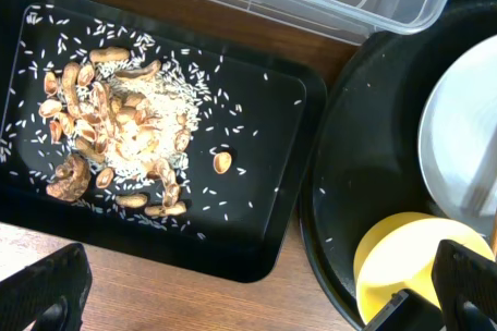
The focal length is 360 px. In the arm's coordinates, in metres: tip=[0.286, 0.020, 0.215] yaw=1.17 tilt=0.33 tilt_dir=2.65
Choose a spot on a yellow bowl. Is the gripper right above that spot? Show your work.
Yellow bowl: pixel (398, 265)
Where the gripper would land: (256, 142)
Gap right in the image ≈ 0.133 m
Gap up in the image ≈ -0.113 m
Image right, in the arm's axes = (cos(yaw), sin(yaw)) = (cos(1.17), sin(1.17)) = (0.390, 0.921)
Image up, in the arm's axes = (-sin(yaw), cos(yaw)) = (-0.921, 0.390)
Move = gap right * image right + gap up * image up = 0.133 * (0.390, 0.921) + (-0.113) * (-0.921, 0.390) = (0.156, 0.078) m
Target = tip + move = (0.286, 0.020) + (0.156, 0.078) = (0.442, 0.098) m
Length of the move = sqrt(0.156^2 + 0.078^2) = 0.174 m
Lined up (within 0.02 m)? 0.174 >= 0.02, so no
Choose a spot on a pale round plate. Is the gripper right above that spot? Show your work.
Pale round plate: pixel (468, 118)
Where the gripper would land: (256, 142)
Gap right in the image ≈ 0.192 m
Gap up in the image ≈ 0.024 m
Image right, in the arm's axes = (cos(yaw), sin(yaw)) = (cos(1.17), sin(1.17)) = (0.390, 0.921)
Image up, in the arm's axes = (-sin(yaw), cos(yaw)) = (-0.921, 0.390)
Move = gap right * image right + gap up * image up = 0.192 * (0.390, 0.921) + 0.024 * (-0.921, 0.390) = (0.053, 0.186) m
Target = tip + move = (0.286, 0.020) + (0.053, 0.186) = (0.339, 0.206) m
Length of the move = sqrt(0.053^2 + 0.186^2) = 0.193 m
Lined up (within 0.02 m)? 0.193 >= 0.02, so no
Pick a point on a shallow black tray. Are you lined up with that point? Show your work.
Shallow black tray: pixel (0, 195)
Where the gripper would land: (256, 142)
Gap right in the image ≈ -0.227 m
Gap up in the image ≈ -0.048 m
Image right, in the arm's axes = (cos(yaw), sin(yaw)) = (cos(1.17), sin(1.17)) = (0.390, 0.921)
Image up, in the arm's axes = (-sin(yaw), cos(yaw)) = (-0.921, 0.390)
Move = gap right * image right + gap up * image up = -0.227 * (0.390, 0.921) + (-0.048) * (-0.921, 0.390) = (-0.044, -0.228) m
Target = tip + move = (0.286, 0.020) + (-0.044, -0.228) = (0.242, -0.208) m
Length of the move = sqrt((-0.044)^2 + (-0.228)^2) = 0.232 m
Lined up (within 0.02 m)? 0.232 >= 0.02, so no
